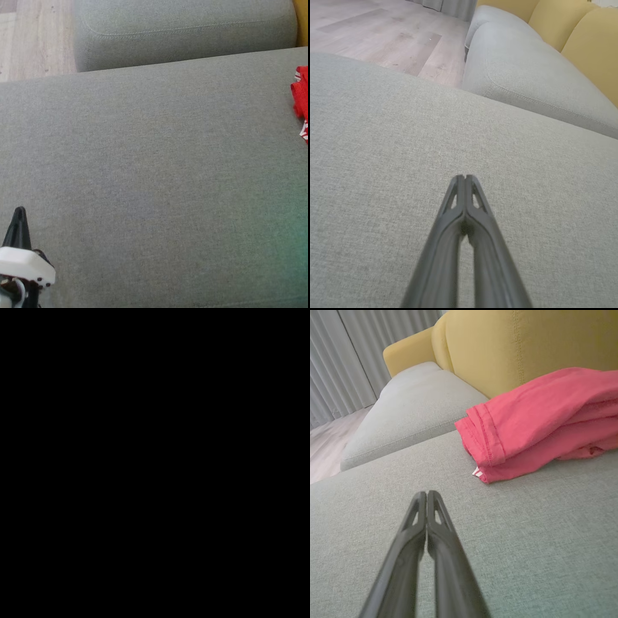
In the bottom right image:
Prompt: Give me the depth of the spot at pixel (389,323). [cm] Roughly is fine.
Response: ~317 centimetres

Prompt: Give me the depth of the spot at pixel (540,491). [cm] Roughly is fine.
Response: ~24 centimetres

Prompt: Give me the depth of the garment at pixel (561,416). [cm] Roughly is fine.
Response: ~25 centimetres

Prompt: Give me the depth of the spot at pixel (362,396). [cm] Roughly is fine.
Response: ~352 centimetres

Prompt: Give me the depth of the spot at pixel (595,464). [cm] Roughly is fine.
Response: ~26 centimetres

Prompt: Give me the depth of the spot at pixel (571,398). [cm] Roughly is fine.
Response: ~25 centimetres

